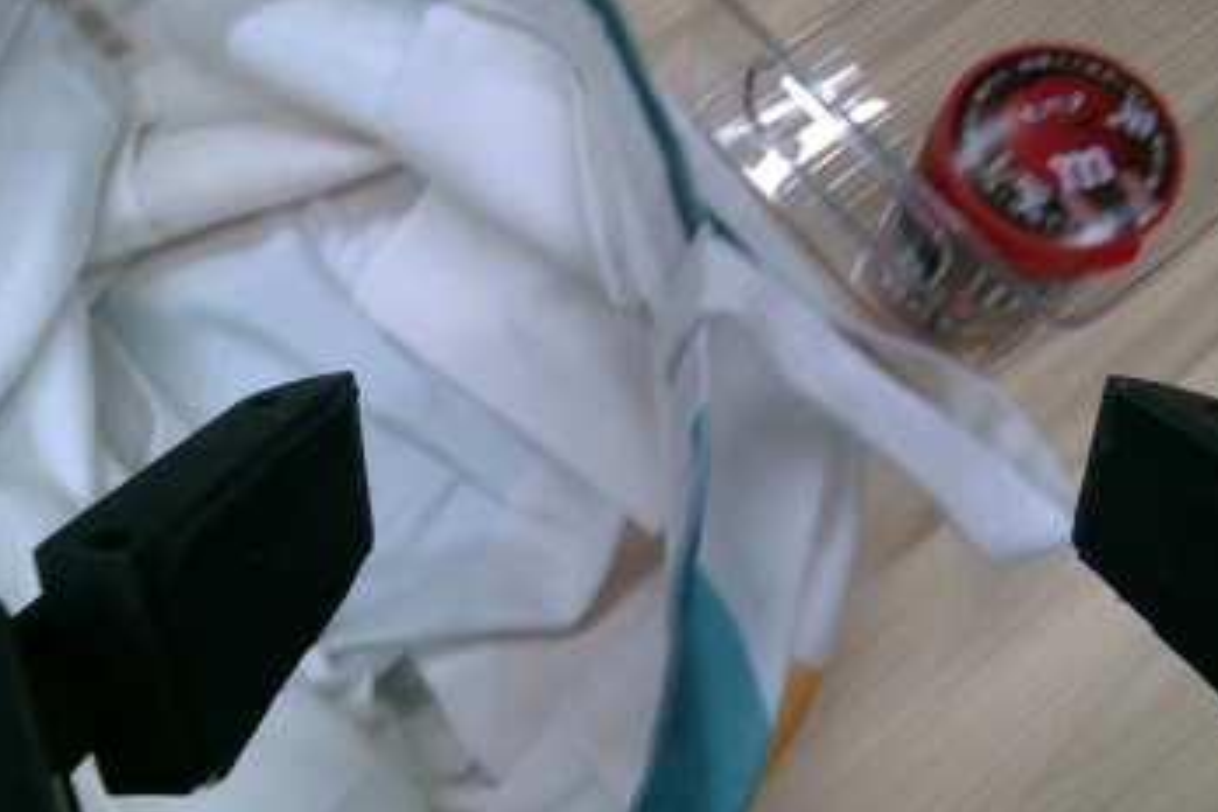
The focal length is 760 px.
* **gripper opening for the round red-rimmed candy tin:** 6 cm
* **camera depth of the round red-rimmed candy tin:** 20 cm
